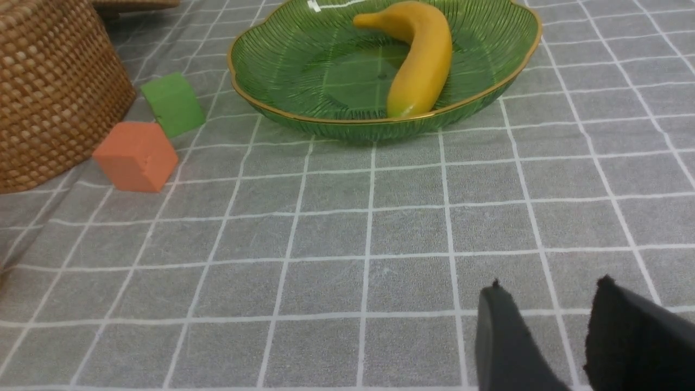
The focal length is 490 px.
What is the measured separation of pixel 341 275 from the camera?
0.28 meters

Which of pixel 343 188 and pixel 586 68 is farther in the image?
pixel 586 68

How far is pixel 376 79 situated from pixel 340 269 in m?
0.21

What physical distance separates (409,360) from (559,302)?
0.08 m

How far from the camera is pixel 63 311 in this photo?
290mm

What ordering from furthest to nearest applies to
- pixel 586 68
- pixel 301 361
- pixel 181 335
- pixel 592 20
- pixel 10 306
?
1. pixel 592 20
2. pixel 586 68
3. pixel 10 306
4. pixel 181 335
5. pixel 301 361

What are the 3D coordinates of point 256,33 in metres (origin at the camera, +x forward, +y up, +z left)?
(0.442, 0.153, 0.091)

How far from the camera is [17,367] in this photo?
26.6 centimetres

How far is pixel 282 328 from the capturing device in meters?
0.26

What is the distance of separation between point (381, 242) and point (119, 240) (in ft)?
0.58

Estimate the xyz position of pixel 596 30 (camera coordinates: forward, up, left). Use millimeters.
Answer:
(441, 155, -212)

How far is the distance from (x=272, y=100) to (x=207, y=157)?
0.08 metres

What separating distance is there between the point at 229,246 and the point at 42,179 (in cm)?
18.8

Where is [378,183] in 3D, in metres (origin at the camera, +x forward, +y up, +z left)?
(0.334, 0.014, -0.014)

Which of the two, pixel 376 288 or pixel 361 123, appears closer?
pixel 376 288

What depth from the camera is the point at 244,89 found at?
0.38m

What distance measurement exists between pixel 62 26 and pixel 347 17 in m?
0.25

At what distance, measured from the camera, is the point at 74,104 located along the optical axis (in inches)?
15.04

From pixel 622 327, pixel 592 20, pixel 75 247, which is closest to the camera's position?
pixel 622 327

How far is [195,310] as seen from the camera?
27.7 centimetres

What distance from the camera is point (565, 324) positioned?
240 mm

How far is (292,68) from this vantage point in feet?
1.51

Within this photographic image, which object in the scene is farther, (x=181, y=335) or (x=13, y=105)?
(x=13, y=105)
